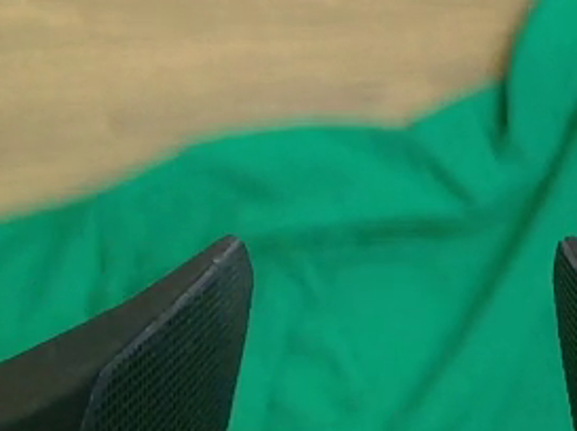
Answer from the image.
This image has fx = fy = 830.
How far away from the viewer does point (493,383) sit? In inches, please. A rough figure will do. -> 17
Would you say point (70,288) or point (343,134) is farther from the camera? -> point (343,134)
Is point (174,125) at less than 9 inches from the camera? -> no
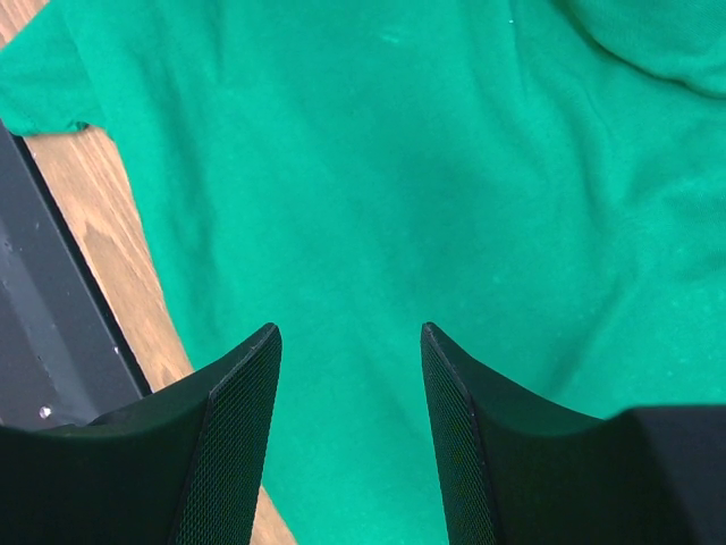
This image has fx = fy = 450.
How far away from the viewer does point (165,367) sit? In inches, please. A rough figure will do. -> 11
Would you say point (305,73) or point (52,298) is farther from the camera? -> point (52,298)
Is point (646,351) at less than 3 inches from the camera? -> no
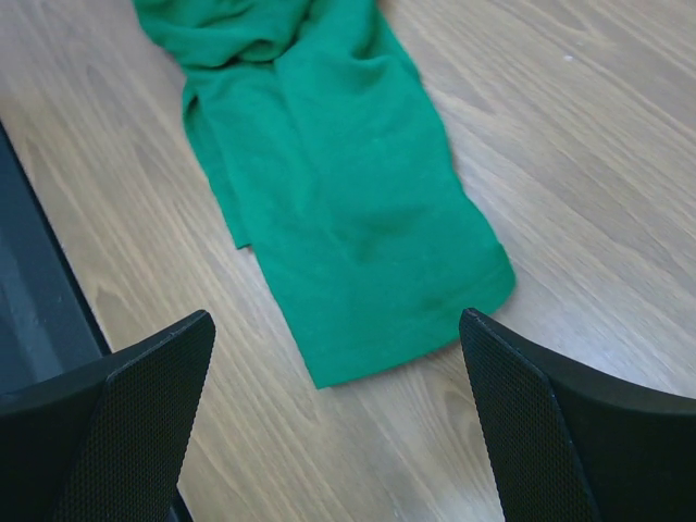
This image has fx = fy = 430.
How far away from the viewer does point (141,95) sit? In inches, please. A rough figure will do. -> 15
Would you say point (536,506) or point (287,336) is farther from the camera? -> point (287,336)
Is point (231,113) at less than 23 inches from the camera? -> yes
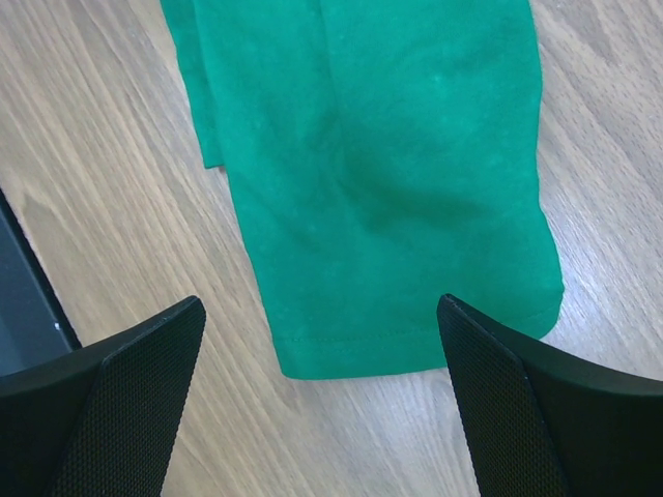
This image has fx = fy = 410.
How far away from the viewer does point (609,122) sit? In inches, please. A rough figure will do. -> 7
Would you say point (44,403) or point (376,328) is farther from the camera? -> point (376,328)
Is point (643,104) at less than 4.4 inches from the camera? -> no
